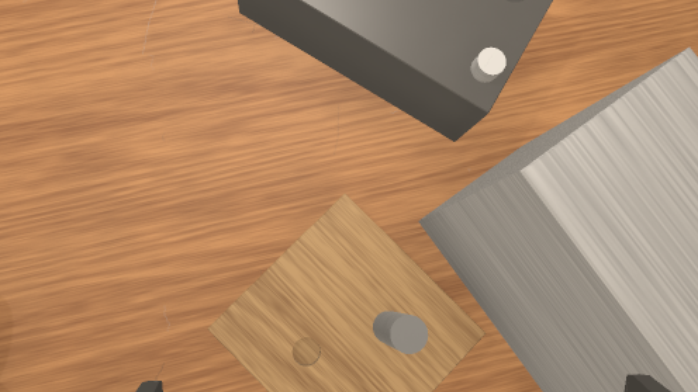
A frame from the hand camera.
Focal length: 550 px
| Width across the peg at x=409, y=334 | 0.6 inches |
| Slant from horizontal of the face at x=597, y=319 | 90° |
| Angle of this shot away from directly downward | 12° |
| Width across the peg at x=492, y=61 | 0.5 inches |
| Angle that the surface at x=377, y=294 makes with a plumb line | 90° |
